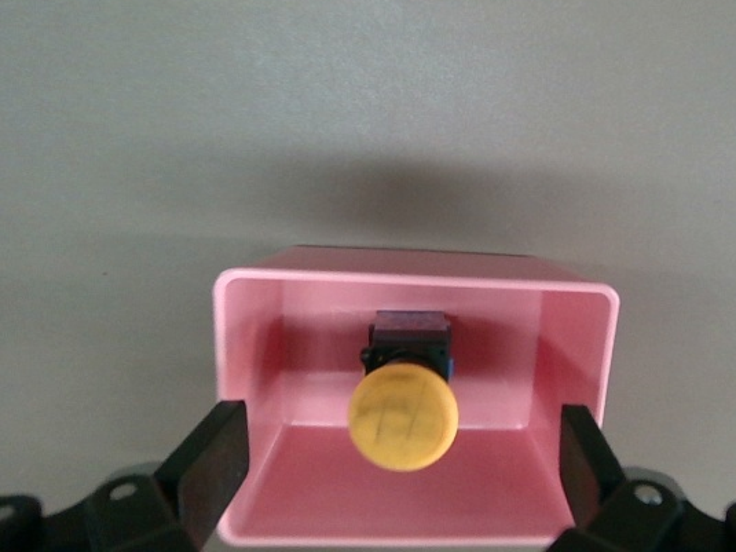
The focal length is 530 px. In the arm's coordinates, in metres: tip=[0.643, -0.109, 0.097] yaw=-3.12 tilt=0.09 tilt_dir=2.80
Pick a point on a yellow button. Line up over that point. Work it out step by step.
Yellow button: pixel (401, 417)
Spot straight below the gripper: (406, 385)
Gap right in the image ≈ -0.002 m
Gap up in the image ≈ -0.010 m
Image right, in the arm's axes = (cos(yaw), sin(yaw)) = (cos(-3.12), sin(-3.12)) = (-1.000, -0.022)
Image up, in the arm's axes = (-sin(yaw), cos(yaw)) = (0.022, -1.000)
Move = gap right × image right + gap up × image up = -0.002 × (-1.000, -0.022) + (-0.010) × (0.022, -1.000) = (0.002, 0.010) m
New position = tip + move = (0.643, -0.109) + (0.002, 0.010) = (0.645, -0.099) m
Distance to move = √(0.002² + 0.010²) = 0.010 m
Lined up before moving (within 0.02 m)? 0.010 < 0.02, so yes
